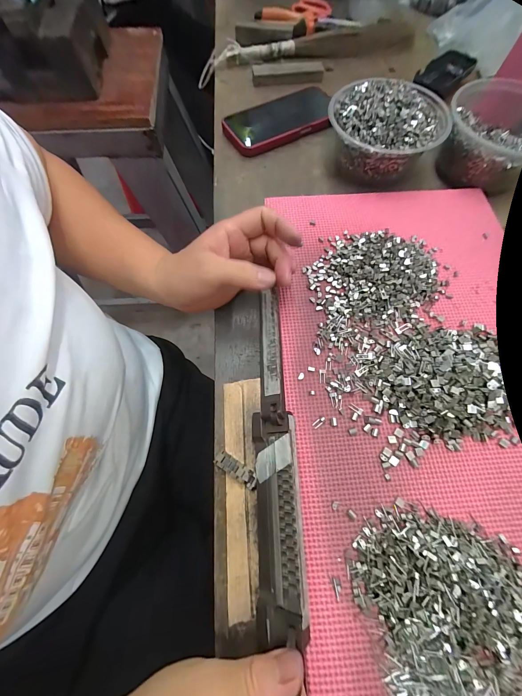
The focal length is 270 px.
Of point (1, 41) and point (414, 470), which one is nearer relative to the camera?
point (414, 470)

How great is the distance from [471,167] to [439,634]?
0.45 meters

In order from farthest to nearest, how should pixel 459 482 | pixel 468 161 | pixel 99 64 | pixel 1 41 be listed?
pixel 99 64
pixel 1 41
pixel 468 161
pixel 459 482

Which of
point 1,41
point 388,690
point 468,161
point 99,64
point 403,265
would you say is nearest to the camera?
point 388,690

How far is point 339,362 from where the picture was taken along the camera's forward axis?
0.25m

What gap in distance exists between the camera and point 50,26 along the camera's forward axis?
423 mm

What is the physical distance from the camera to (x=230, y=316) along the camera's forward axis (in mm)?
293

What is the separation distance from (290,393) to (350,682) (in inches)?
7.51

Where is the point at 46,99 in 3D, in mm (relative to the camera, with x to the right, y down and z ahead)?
(-358, -414, 448)

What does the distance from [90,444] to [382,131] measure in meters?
0.41

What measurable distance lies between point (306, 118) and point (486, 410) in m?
0.43

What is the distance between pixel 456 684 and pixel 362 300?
27.9 cm

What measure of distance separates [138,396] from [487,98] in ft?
1.87

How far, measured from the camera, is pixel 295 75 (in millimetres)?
434

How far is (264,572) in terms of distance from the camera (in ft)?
0.64

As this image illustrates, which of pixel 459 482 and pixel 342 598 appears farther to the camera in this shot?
pixel 459 482

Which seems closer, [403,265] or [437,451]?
[437,451]

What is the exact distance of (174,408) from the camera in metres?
0.34

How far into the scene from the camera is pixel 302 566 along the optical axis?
0.622 feet

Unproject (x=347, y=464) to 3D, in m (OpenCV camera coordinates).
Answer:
(0.071, 0.096, 0.221)

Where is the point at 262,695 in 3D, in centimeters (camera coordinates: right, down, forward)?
(0.1, 19.5, 15.0)

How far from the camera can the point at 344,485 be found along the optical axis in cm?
21.5

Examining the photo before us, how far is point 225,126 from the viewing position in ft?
1.22
